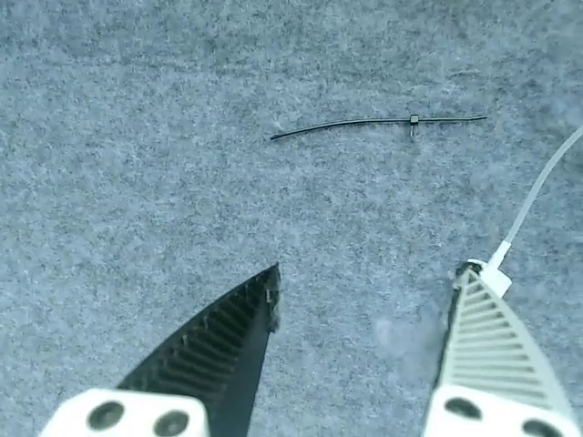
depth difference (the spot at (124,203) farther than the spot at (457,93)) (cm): 4.9
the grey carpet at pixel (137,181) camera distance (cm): 24.7
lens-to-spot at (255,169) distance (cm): 23.2
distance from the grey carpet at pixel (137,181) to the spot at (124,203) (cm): 1.7
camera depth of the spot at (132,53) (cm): 22.8
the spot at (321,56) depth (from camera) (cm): 21.1
